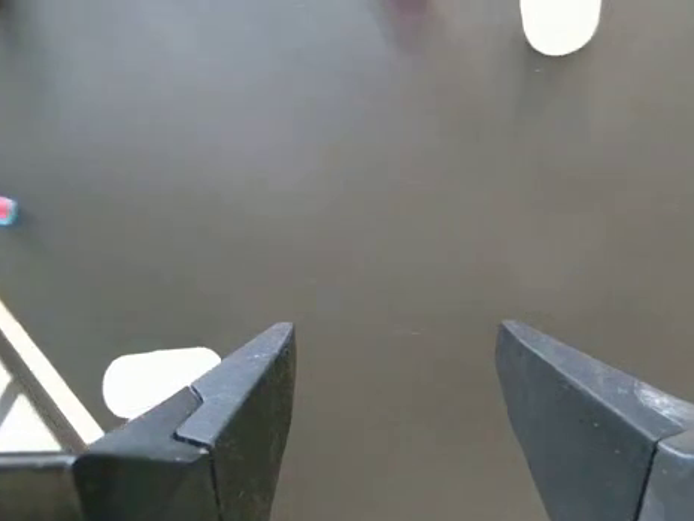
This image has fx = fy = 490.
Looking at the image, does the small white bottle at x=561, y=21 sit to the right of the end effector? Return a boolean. true
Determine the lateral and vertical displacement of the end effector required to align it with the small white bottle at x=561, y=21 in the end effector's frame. It's 0.079 metres right and 0.084 metres up in the gripper's frame.
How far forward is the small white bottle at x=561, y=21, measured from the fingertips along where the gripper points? I'd say 0.147 metres.
